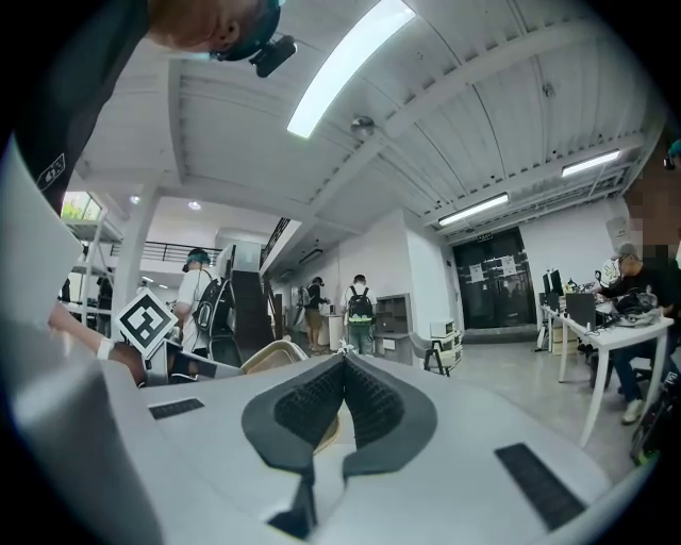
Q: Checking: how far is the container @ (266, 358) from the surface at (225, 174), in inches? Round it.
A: 111 inches
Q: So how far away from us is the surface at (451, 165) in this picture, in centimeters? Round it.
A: 186 centimeters
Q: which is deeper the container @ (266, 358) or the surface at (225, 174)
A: the surface at (225, 174)
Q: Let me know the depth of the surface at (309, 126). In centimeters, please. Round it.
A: 104 centimeters
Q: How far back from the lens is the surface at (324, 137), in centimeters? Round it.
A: 155 centimeters
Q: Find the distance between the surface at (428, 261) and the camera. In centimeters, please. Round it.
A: 302 centimeters
